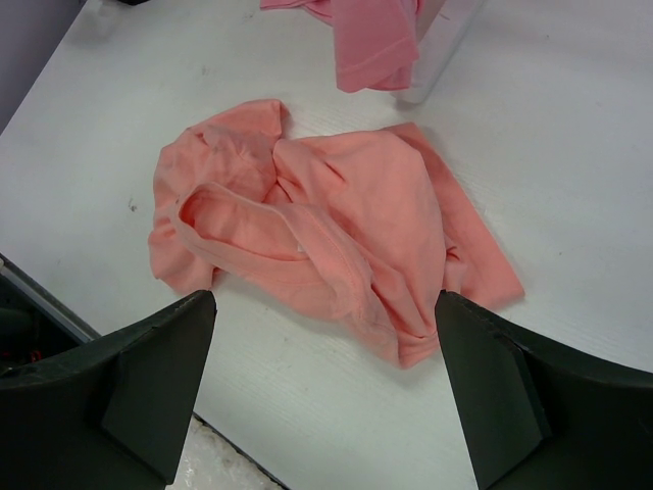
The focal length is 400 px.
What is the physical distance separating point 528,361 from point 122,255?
466mm

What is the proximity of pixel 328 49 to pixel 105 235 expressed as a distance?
337 mm

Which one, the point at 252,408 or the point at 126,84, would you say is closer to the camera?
the point at 252,408

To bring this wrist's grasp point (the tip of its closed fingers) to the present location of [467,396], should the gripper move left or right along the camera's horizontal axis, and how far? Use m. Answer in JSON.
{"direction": "right", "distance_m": 0.042}

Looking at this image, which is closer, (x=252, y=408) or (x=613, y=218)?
(x=613, y=218)

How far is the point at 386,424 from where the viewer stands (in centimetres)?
33.9

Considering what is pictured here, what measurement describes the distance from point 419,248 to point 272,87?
271 millimetres

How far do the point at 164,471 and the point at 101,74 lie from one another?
59.2 cm

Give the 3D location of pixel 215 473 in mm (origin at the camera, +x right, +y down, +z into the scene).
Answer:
(-99, 212, 368)

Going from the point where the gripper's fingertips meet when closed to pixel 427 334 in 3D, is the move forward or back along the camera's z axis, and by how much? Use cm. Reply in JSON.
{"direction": "forward", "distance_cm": 15.6}

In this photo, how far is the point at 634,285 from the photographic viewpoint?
313 millimetres

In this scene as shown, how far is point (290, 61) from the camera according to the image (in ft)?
1.51

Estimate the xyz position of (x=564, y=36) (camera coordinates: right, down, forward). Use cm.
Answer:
(23.0, -19.7, 37.8)

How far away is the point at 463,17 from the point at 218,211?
0.31 m

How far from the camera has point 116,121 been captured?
1.692 ft

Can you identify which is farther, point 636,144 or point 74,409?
point 636,144

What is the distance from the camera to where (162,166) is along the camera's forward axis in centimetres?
40.2

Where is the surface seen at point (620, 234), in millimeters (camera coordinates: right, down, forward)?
(243, -7, 324)

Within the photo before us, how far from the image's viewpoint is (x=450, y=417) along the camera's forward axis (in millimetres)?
327

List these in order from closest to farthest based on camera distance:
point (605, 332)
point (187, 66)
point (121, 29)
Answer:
1. point (605, 332)
2. point (187, 66)
3. point (121, 29)

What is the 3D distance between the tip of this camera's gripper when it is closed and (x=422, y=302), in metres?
0.17

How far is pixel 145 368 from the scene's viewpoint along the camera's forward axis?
0.10 metres

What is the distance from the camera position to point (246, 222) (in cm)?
34.8

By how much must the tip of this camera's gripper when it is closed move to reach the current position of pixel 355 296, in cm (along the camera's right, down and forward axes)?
(2.2, 1.5, 12.0)

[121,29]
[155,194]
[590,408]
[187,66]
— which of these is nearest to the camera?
[590,408]

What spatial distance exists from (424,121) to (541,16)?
152mm

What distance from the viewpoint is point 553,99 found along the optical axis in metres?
0.37
